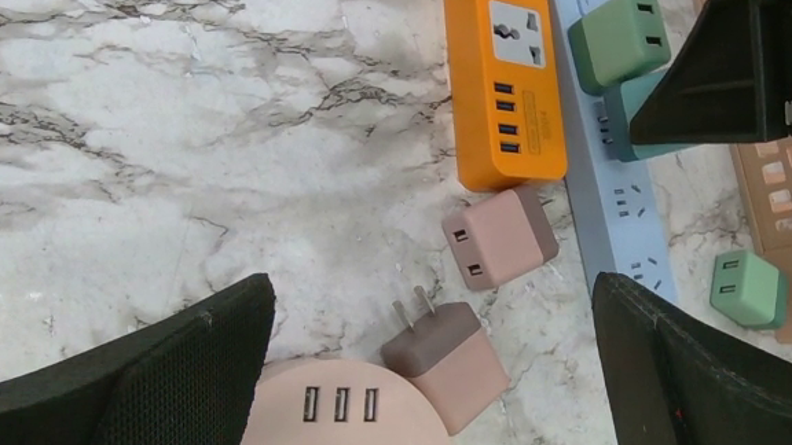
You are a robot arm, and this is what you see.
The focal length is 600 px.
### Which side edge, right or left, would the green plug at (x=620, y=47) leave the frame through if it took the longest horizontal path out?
Left

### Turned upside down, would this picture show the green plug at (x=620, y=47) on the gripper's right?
No

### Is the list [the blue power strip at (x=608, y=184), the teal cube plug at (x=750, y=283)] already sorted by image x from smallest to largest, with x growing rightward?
Yes

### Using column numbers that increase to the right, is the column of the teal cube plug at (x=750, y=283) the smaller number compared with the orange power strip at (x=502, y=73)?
No

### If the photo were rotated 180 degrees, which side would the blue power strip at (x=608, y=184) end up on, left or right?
Left

